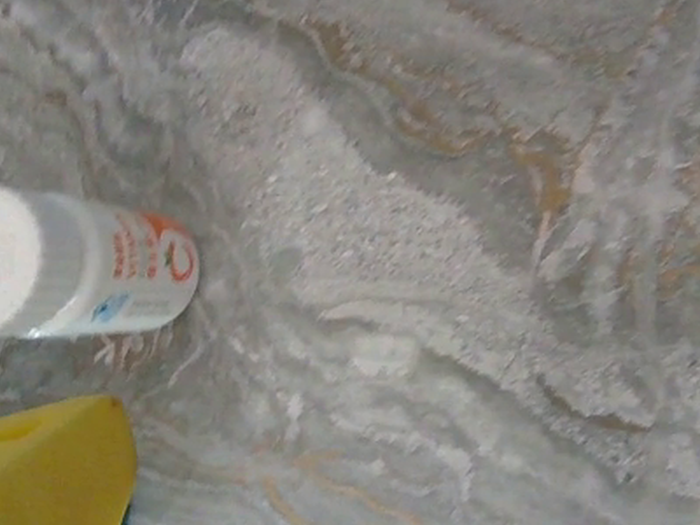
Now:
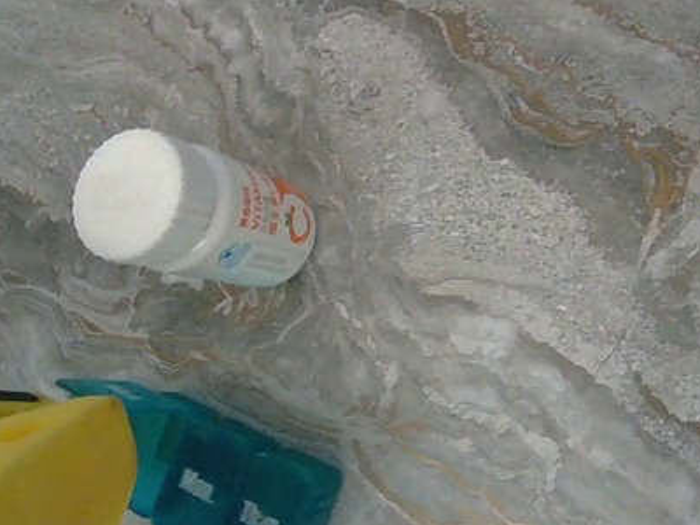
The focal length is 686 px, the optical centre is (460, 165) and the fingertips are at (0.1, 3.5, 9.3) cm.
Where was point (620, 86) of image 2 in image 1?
[501, 91]
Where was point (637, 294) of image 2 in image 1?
[534, 298]
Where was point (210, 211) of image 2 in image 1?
[78, 268]
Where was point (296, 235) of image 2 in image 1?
[178, 273]
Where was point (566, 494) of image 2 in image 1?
[481, 501]
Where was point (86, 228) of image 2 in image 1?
out of view
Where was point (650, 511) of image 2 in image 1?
[562, 507]
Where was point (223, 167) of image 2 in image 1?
[87, 215]
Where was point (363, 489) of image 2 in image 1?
out of view
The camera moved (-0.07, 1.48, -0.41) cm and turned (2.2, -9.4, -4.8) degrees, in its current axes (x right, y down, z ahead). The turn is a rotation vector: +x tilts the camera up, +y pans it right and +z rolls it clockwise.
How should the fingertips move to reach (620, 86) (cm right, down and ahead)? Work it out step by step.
In image 1: (501, 91)
Lens distortion: small
With the camera's turn undone = (501, 91) rotated by (-2.2, 9.4, 4.8) degrees = (621, 125)
Parallax in y = 125 - 86 = 39 px
Pixels from centre = 125 - 165 = -40 px
Depth = (focal length * move down - pixels from centre * move ahead) / parallax = (686 * 1.48 - (-40) * (-0.41)) / 39 = (1015.28 - 16.4) / 39 = 998.88 / 39 = 25.6 cm
Right of the camera = (x - centre x) * depth / focal length = (620 - 460) * 25.6 / 686 = 6.0 cm
Down from the camera = (y - centre y) * depth / focal length = (86 - 165) * 25.6 / 686 = -2.9 cm
From the fingertips = (right, down, depth) - fingertips = (6.0, -2.9, 25.6) - (0.1, 3.5, 9.3) = (5.9, -6.4, 16.3) cm
Would closing now pinch that exact spot? no
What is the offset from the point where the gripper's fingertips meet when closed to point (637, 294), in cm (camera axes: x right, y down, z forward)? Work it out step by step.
In image 1: (534, 298)
Lens distortion: small
With the camera's turn undone = (534, 298) rotated by (-2.2, 9.4, 4.8) degrees = (639, 341)
Parallax in y = 341 - 294 = 47 px
Pixels from centre = 341 - 165 = 176 px
Depth = (focal length * move down - pixels from centre * move ahead) / parallax = (686 * 1.48 - 176 * (-0.41)) / 47 = (1015.28 - (-72.16)) / 47 = 1087.44 / 47 = 23.1 cm
Right of the camera = (x - centre x) * depth / focal length = (637 - 460) * 23.1 / 686 = 6.0 cm
Down from the camera = (y - centre y) * depth / focal length = (294 - 165) * 23.1 / 686 = 4.3 cm
From the fingertips = (right, down, depth) - fingertips = (6.0, 4.3, 23.1) - (0.1, 3.5, 9.3) = (5.9, 0.8, 13.8) cm
Would closing now pinch that exact spot? no
